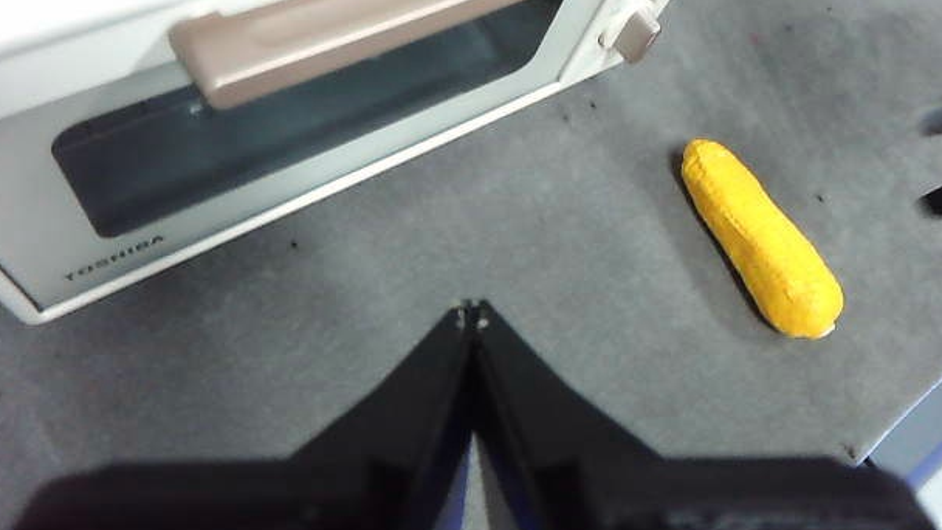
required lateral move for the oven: left
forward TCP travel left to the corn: 263 mm
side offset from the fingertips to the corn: 164 mm right
